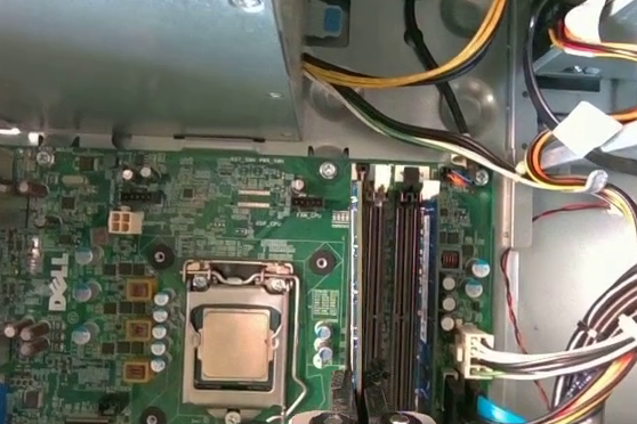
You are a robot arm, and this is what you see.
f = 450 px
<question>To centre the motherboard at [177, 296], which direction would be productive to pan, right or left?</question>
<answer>Left.</answer>
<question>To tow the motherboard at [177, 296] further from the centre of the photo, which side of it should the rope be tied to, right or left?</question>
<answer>Left.</answer>
